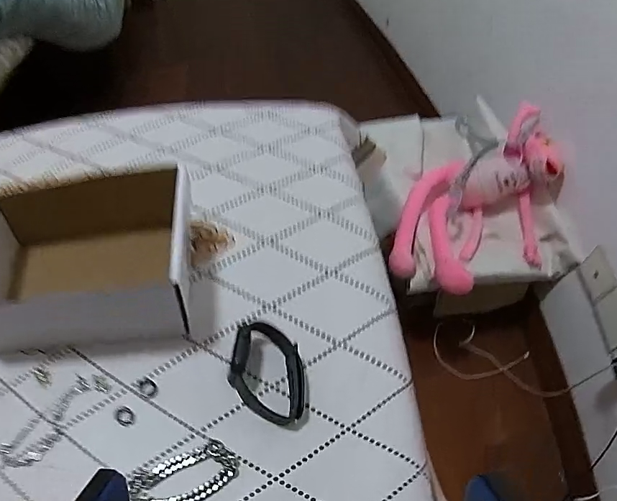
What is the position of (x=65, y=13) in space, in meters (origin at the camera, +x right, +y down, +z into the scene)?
(-0.558, -0.611, 0.844)

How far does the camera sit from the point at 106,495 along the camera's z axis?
84 millimetres

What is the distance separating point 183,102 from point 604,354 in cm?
128.6

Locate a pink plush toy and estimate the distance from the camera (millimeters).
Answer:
(480, 195), 802 millimeters

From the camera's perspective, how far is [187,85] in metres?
1.373

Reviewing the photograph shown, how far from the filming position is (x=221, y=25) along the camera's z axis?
67.57 inches

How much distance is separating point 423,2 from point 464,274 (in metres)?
1.053

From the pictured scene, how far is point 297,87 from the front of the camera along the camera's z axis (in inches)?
55.38

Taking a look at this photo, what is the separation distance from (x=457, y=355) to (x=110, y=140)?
722 mm

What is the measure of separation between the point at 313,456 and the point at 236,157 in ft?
1.027

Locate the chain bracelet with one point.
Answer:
[185,482]

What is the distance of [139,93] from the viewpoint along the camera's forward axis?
1328mm

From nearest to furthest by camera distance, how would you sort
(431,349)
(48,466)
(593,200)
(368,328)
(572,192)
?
1. (48,466)
2. (368,328)
3. (593,200)
4. (572,192)
5. (431,349)

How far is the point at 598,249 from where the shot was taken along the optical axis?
66.6 cm

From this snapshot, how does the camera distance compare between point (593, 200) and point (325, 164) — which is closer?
point (325, 164)

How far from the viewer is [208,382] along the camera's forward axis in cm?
30.5

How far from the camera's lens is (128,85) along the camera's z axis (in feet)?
4.474

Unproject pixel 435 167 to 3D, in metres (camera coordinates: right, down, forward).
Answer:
(0.261, -0.181, 0.896)

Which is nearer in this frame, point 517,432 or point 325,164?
point 325,164
